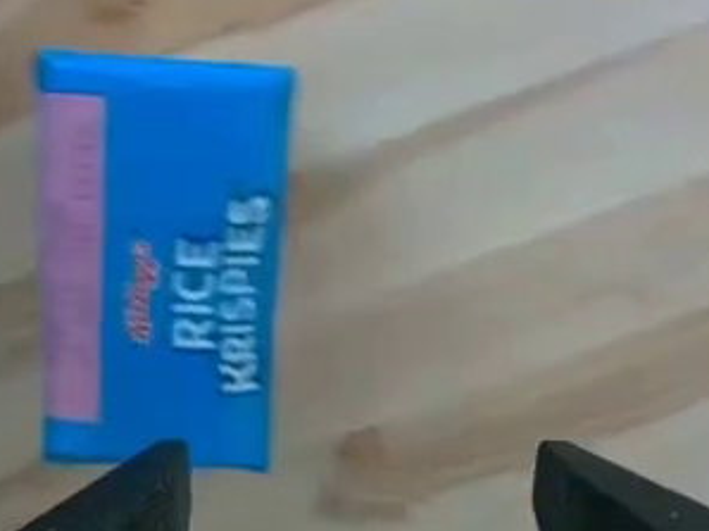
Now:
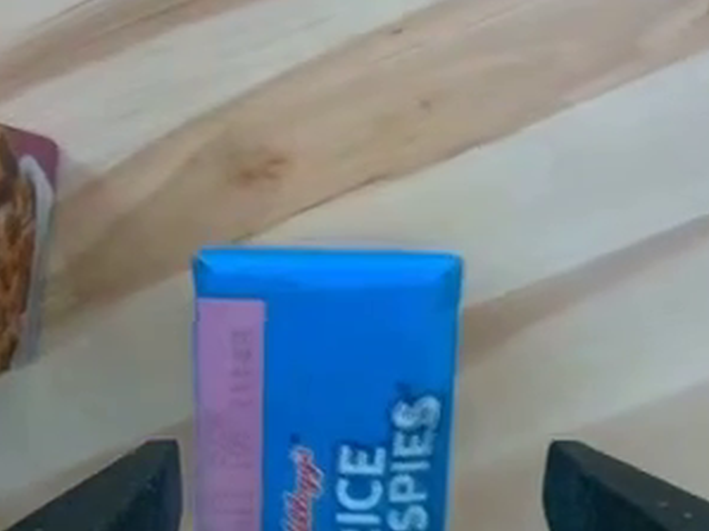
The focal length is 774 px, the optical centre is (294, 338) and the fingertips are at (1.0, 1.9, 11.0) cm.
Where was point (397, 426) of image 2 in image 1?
[230, 222]
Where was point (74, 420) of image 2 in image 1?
out of view
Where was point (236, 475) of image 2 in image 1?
[78, 266]
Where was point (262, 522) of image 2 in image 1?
[103, 311]
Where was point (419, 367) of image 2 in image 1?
[252, 168]
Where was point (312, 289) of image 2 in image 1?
[154, 89]
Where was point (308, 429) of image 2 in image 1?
[147, 224]
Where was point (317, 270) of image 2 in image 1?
[160, 73]
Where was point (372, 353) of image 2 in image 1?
[208, 153]
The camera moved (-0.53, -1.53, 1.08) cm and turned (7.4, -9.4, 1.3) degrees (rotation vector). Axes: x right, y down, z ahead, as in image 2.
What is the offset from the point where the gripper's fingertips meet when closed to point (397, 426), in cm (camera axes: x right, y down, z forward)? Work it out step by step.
In image 1: (230, 222)
Lens distortion: small
Corrected for the turn = (230, 222) rotated by (-7.4, 9.4, -1.3) degrees = (356, 323)
Shift in y = 323 − 426 = -103 px
Pixels from centre = 323 − 338 = -15 px
Depth = (focal length × move down − pixels from centre × move ahead) / shift = (774 × (-1.53) − (-15) × 1.08) / (-103) = (-1184.22 − (-16.2)) / (-103) = -1168.02 / (-103) = 11.3 cm
Right of the camera = (x − centre x) × depth / focal length = (397 − 294) × 11.3 / 774 = 1.5 cm
Down from the camera = (y − centre y) × depth / focal length = (426 − 338) × 11.3 / 774 = 1.3 cm
From the fingertips = (right, down, depth) − fingertips = (1.5, 1.3, 11.3) − (1.0, 1.9, 11.0) = (0.5, -0.6, 0.3) cm
Would closing now pinch that exact spot? maybe
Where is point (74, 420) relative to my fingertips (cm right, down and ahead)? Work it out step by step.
In image 1: out of view, so can't triangulate
Depth ≈ 24.9 cm
Right of the camera = (x − centre x) × depth / focal length = (74 − 294) × 24.9 / 774 = -7.1 cm
Down from the camera = (y − centre y) × depth / focal length = (420 − 338) × 24.9 / 774 = 2.6 cm
From the fingertips = (right, down, depth) − fingertips = (-7.1, 2.6, 24.9) − (1.0, 1.9, 11.0) = (-8.1, 0.7, 13.9) cm
Would closing now pinch that exact spot? no
